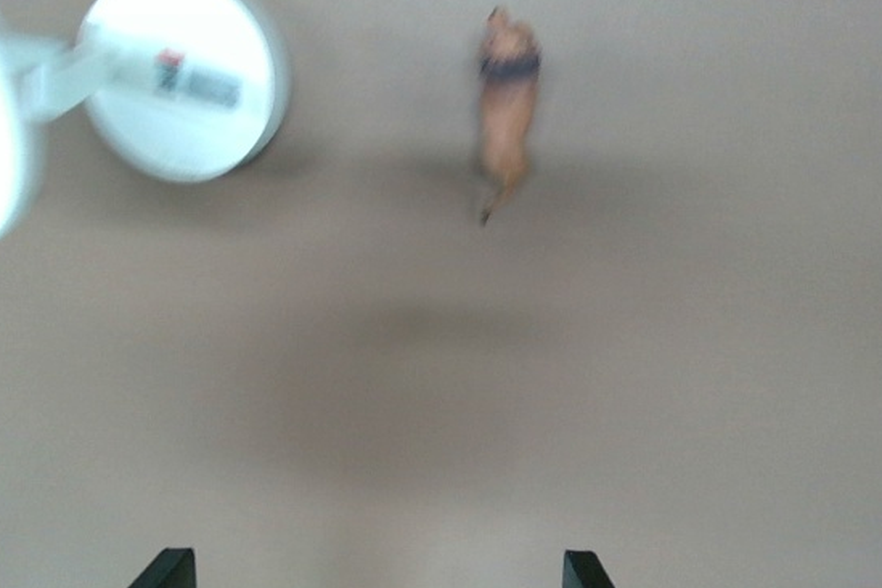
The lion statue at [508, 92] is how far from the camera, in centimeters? Approximately 34.1 cm
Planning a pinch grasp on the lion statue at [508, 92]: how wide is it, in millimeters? Approximately 31 mm
